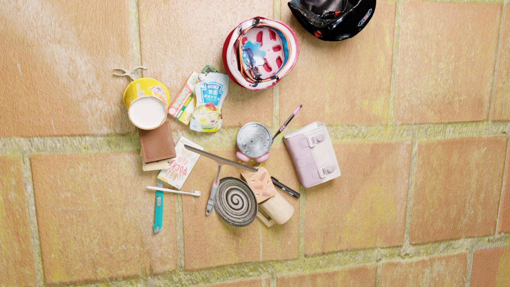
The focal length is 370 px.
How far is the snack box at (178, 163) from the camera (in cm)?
119.5
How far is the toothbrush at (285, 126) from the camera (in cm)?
125.7
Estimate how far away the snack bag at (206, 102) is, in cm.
115.3
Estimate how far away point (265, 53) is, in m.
1.058
